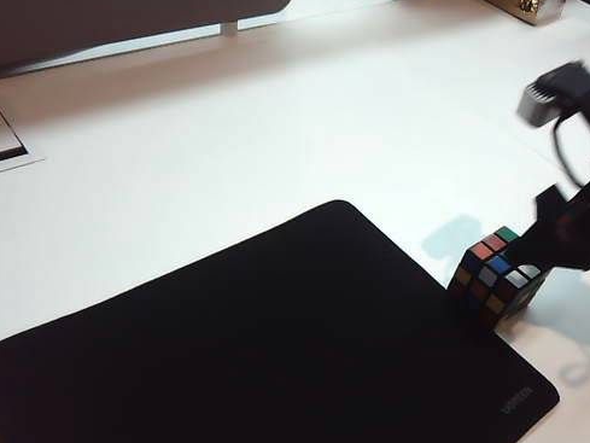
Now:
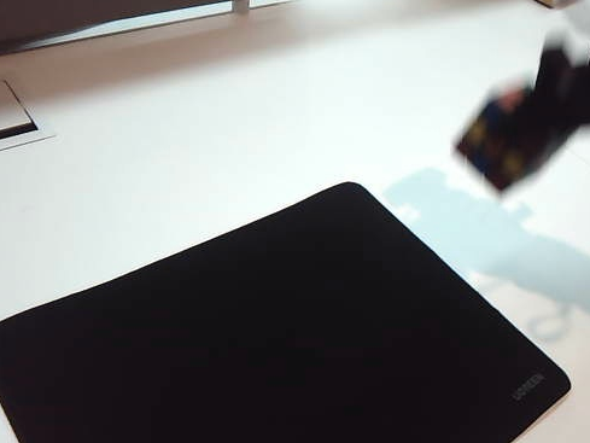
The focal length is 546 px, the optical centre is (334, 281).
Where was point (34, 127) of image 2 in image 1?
[24, 151]
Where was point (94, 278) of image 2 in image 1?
[88, 298]
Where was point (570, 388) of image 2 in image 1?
[559, 400]
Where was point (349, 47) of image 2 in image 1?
[336, 67]
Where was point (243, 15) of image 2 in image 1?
[231, 37]
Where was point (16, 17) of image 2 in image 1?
[6, 42]
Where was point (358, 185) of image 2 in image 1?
[348, 203]
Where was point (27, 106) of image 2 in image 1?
[16, 130]
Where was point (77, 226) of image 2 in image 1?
[68, 248]
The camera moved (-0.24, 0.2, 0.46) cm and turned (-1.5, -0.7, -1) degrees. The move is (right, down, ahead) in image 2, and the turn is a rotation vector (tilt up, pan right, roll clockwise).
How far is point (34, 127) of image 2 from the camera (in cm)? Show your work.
Same point in image 1: (24, 151)
Lens distortion: small
Corrected for the turn = (24, 151) rotated by (1.5, 0.7, 1) degrees = (33, 131)
Disparity in y = 131 - 127 = 4 px, too small to triangulate
Estimated depth ≈ 53.4 cm
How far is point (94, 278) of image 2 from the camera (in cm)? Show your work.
Same point in image 1: (88, 298)
Lens distortion: small
Corrected for the turn = (88, 298) rotated by (1.5, 0.7, 1) degrees = (96, 279)
Disparity in x = 96 - 94 = 2 px, too small to triangulate
Estimated depth ≈ 43.8 cm
